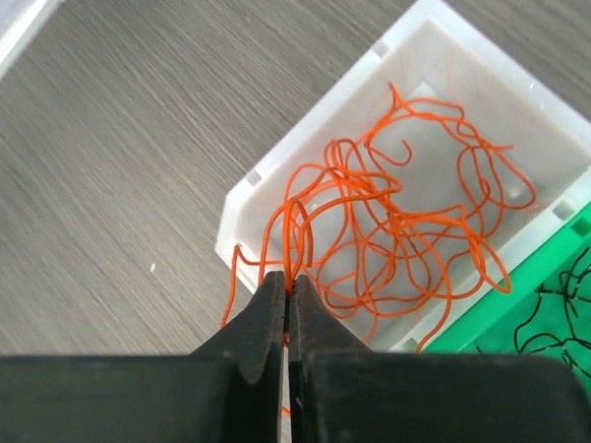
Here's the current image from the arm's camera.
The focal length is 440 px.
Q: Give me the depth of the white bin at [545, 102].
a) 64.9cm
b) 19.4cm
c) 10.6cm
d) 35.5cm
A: b) 19.4cm
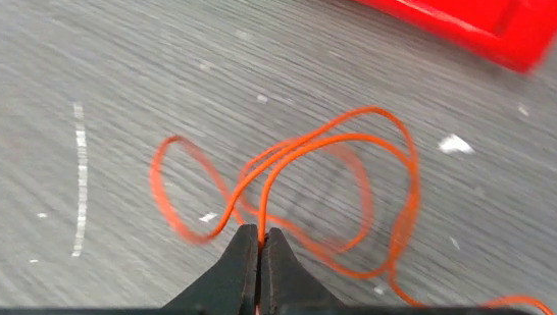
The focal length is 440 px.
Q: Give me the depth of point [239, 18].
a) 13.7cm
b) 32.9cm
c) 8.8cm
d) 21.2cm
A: d) 21.2cm
